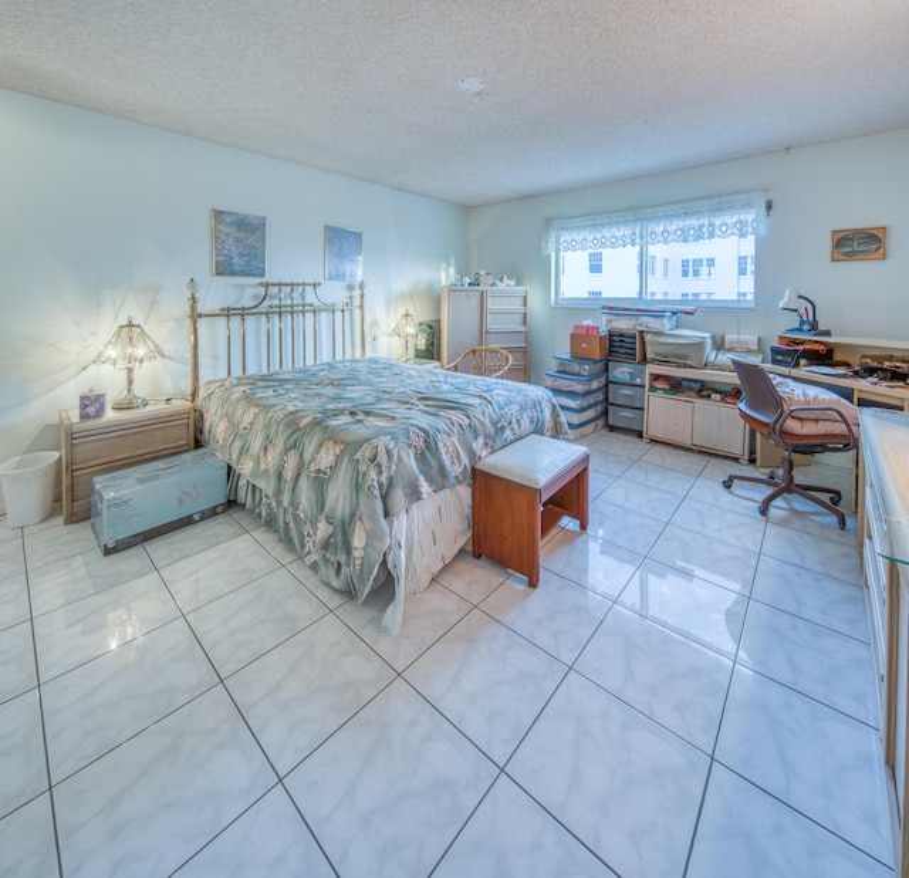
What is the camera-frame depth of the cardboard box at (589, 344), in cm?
421.1
